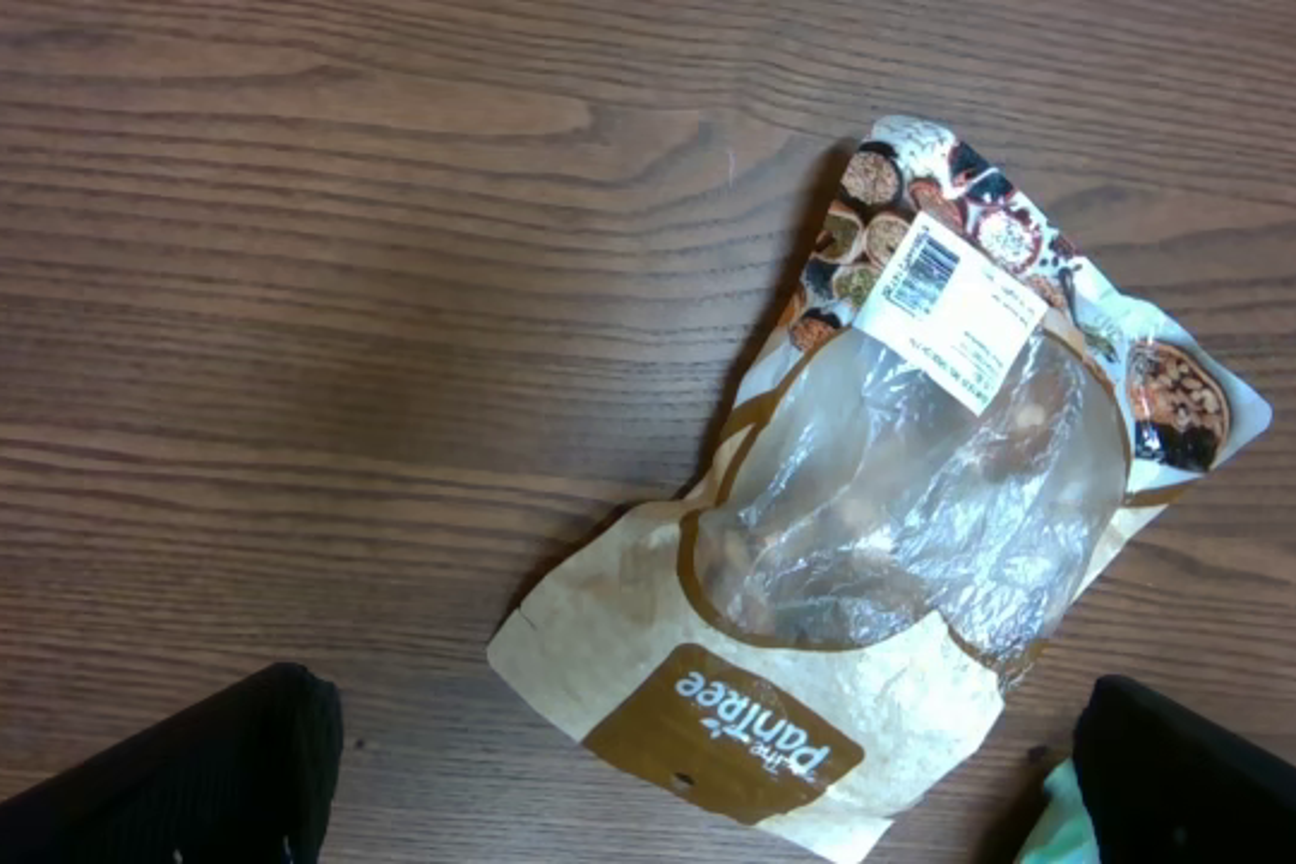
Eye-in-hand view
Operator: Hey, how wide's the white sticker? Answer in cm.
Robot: 4.4
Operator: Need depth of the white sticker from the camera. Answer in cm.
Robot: 21.6
